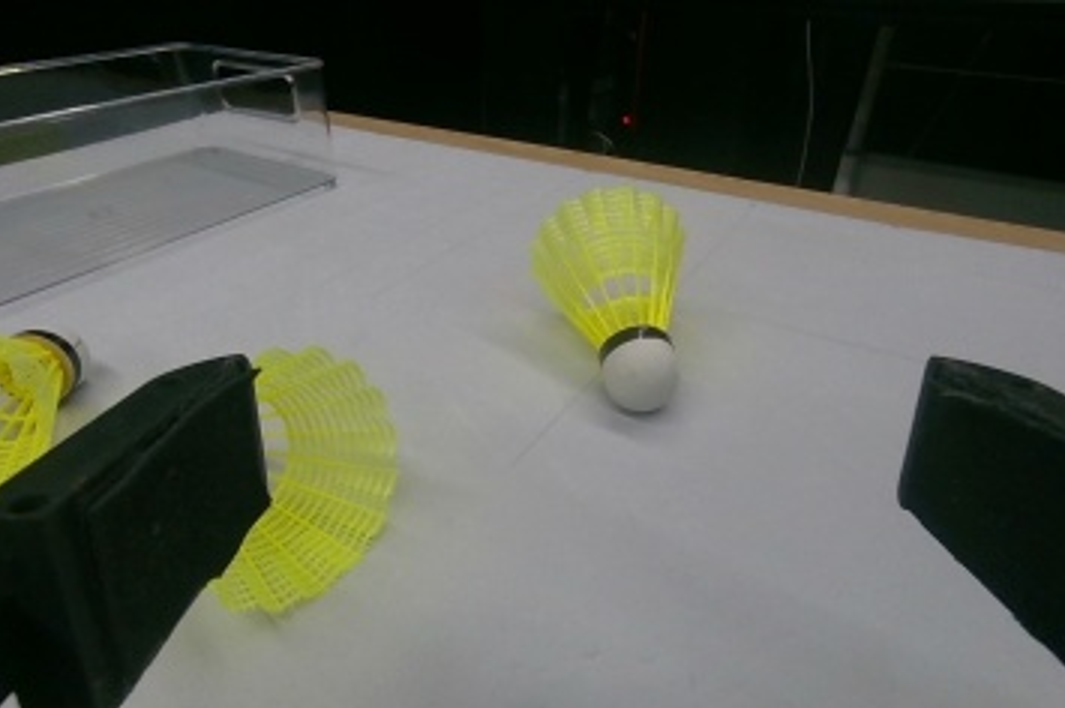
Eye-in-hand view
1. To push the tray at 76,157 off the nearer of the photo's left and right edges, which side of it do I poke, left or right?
Right.
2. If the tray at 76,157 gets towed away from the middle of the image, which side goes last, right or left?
Right.
